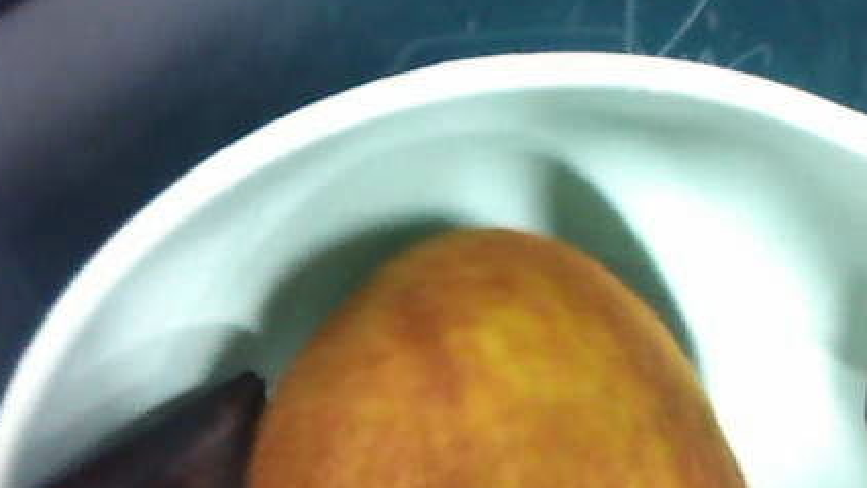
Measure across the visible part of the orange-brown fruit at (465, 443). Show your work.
Real span ~ 5.8 cm
Edges: (256, 443), (727, 443)
Span in the image = 727 - 256 = 471 px
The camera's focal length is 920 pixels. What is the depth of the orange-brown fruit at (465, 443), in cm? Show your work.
Depth = focal length * real span / span in the image = 920 * 5.8 / 471 = 11.3 cm
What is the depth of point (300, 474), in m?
0.11
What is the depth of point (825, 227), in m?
0.13
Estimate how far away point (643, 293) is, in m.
0.15
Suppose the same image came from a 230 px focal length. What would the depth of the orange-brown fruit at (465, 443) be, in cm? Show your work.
Depth = focal length * real span / span in the image = 230 * 5.8 / 471 = 2.8 cm
